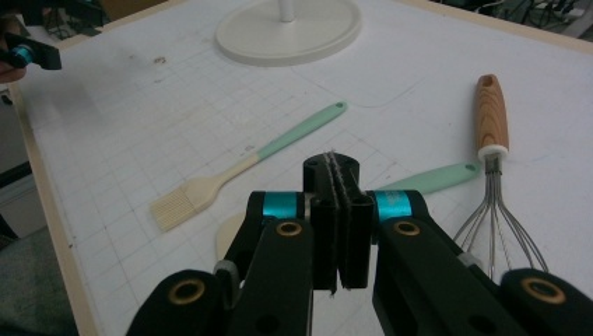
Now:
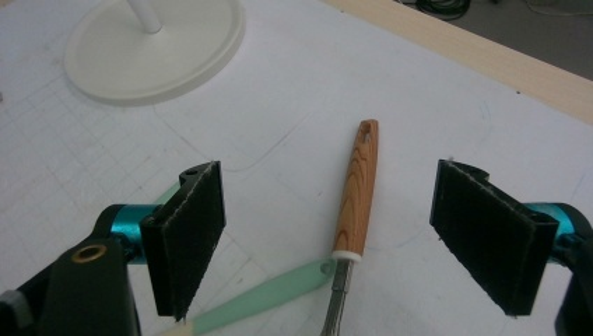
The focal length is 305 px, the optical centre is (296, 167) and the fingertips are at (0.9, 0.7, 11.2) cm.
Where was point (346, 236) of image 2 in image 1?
[492, 136]
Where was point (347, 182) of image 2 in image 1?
[481, 108]
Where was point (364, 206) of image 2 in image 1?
[502, 120]
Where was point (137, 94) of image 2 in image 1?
[280, 56]
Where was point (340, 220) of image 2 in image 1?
[482, 129]
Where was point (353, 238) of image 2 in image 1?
[499, 137]
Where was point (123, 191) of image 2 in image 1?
[273, 116]
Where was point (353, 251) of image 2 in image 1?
[501, 145]
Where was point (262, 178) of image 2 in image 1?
[395, 112]
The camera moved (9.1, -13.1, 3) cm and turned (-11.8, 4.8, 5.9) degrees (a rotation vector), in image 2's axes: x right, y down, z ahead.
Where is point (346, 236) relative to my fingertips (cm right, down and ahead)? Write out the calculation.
Same point in image 1: (492, 136)
Lens distortion: small
With the camera's turn undone = (492, 136) rotated by (11.8, -4.8, -5.9) degrees = (459, 54)
Shift in y = 54 - 236 = -182 px
Pixels from centre = 54 - 167 = -113 px
Depth = (focal length * move down - pixels from centre * move ahead) / shift = (305 * (-13.1) - (-113) * 3) / (-182) = (-3995.5 - (-339)) / (-182) = -3656.5 / (-182) = 20.1 cm
Right of the camera = (x - centre x) * depth / focal length = (346 - 296) * 20.1 / 305 = 3.3 cm
Down from the camera = (y - centre y) * depth / focal length = (236 - 167) * 20.1 / 305 = 4.5 cm
From the fingertips = (right, down, depth) - fingertips = (3.3, 4.5, 20.1) - (0.9, 0.7, 11.2) = (2.4, 3.8, 8.9) cm
Between the fingers? no
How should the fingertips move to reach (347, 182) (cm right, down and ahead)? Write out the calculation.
Same point in image 1: (481, 108)
Lens distortion: small
With the camera's turn undone = (481, 108) rotated by (11.8, -4.8, -5.9) degrees = (449, 25)
Shift in y = 25 - 182 = -157 px
Pixels from centre = 25 - 167 = -142 px
Depth = (focal length * move down - pixels from centre * move ahead) / shift = (305 * (-13.1) - (-142) * 3) / (-157) = (-3995.5 - (-426)) / (-157) = -3569.5 / (-157) = 22.7 cm
Right of the camera = (x - centre x) * depth / focal length = (347 - 296) * 22.7 / 305 = 3.8 cm
Down from the camera = (y - centre y) * depth / focal length = (182 - 167) * 22.7 / 305 = 1.1 cm
From the fingertips = (right, down, depth) - fingertips = (3.8, 1.1, 22.7) - (0.9, 0.7, 11.2) = (2.9, 0.4, 11.5) cm
Between the fingers? no
